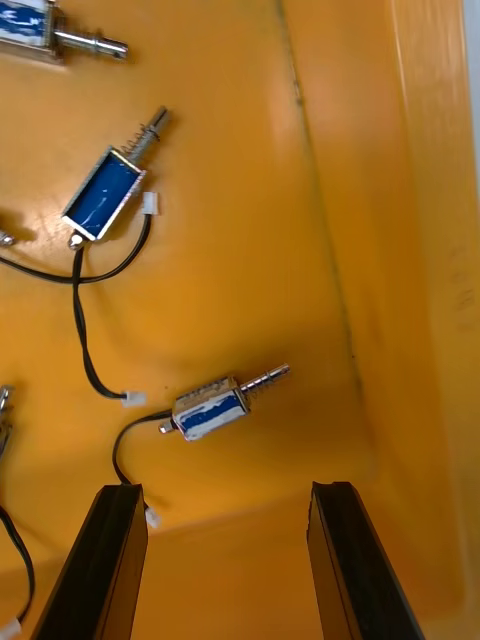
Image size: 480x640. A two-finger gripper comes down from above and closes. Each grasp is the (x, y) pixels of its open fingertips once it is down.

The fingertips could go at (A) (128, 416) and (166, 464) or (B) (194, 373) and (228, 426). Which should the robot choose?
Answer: B

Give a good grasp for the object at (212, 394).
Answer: [[191, 366], [230, 433]]

